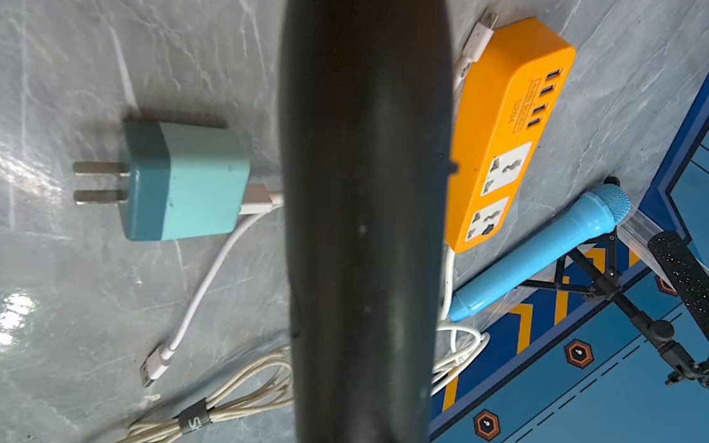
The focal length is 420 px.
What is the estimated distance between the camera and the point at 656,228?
731mm

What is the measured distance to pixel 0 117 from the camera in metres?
0.145

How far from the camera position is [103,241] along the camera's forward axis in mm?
198

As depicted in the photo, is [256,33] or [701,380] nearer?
[256,33]

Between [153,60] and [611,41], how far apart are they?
304 mm

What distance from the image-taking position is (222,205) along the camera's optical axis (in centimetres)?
18.1

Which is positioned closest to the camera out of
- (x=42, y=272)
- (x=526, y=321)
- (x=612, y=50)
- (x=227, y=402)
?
(x=42, y=272)

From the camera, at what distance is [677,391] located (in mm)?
651

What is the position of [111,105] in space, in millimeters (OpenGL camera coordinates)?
(-89, 40, -160)

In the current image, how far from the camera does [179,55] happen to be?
0.161 meters

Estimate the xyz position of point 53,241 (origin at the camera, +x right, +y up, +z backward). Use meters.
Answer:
(-0.129, -0.008, -0.185)

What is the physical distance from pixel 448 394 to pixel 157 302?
0.637 metres

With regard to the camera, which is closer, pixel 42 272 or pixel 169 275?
pixel 42 272

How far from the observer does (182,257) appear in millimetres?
230

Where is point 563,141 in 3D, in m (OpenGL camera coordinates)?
(0.186, 0.066, -0.375)

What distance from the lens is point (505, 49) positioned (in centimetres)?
22.8

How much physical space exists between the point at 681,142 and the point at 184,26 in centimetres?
68.0

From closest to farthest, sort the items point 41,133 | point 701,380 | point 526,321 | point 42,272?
point 41,133 < point 42,272 < point 701,380 < point 526,321

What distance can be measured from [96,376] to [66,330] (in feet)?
0.173

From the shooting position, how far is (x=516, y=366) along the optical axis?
2.431 ft

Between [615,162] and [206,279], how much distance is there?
0.464 metres

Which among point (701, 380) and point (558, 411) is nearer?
point (701, 380)

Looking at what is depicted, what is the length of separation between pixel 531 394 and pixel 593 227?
368 millimetres
